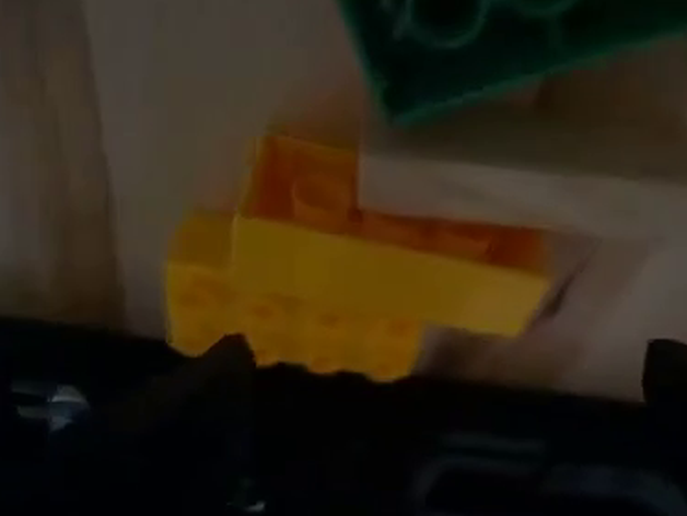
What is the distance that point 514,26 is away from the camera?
95 mm

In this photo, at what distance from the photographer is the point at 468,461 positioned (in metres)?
0.188

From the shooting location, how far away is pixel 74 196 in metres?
0.154

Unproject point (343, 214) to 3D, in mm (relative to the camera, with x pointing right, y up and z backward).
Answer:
(0, 9, -120)

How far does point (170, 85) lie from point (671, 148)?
10.7 cm

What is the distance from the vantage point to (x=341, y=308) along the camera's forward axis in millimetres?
128

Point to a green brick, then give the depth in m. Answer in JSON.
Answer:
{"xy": [551, 2], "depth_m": 0.089}

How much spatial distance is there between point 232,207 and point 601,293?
104 mm

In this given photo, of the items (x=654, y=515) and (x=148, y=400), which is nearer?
(x=148, y=400)

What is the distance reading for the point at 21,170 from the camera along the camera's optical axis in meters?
0.150

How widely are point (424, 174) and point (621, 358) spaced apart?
0.112 m

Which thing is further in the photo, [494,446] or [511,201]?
[494,446]

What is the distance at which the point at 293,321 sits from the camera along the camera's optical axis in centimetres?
14.4

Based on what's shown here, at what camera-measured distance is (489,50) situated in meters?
0.097

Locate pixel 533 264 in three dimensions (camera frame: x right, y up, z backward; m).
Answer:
(0.039, -0.001, -0.119)

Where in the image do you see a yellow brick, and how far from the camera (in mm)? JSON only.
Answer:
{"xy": [369, 286], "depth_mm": 122}

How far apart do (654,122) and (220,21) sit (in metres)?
0.095

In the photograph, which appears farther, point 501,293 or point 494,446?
point 494,446

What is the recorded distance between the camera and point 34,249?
0.168 meters
